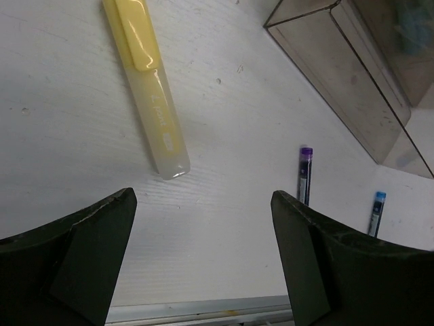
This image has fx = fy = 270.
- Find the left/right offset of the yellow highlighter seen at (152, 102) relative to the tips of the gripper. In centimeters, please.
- 3.3 cm to the left
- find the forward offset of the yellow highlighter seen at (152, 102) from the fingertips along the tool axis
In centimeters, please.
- 5.6 cm
